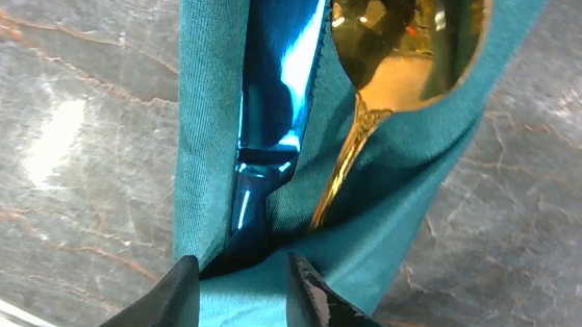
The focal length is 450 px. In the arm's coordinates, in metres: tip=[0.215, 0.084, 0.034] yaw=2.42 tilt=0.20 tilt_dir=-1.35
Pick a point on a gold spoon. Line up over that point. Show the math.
Gold spoon: at (410, 0)
Where the gripper would land: (245, 247)
Gap right in the picture ≈ 0.036 m
Gap up in the picture ≈ 0.081 m
Picture right, in the arm's axes = (cos(yaw), sin(yaw)) = (cos(2.42), sin(2.42)) = (-0.751, 0.661)
Picture up, in the arm's axes = (-sin(yaw), cos(yaw)) = (-0.661, -0.751)
Move = gap right * picture right + gap up * picture up = 0.036 * (-0.751, 0.661) + 0.081 * (-0.661, -0.751) = (-0.081, -0.037) m
New position = tip + move = (0.215, 0.084) + (-0.081, -0.037) = (0.134, 0.047) m
Length of the move = sqrt((-0.081)^2 + (-0.037)^2) = 0.089 m
Lined up before the move (within 0.02 m)? 0.089 >= 0.02, so no
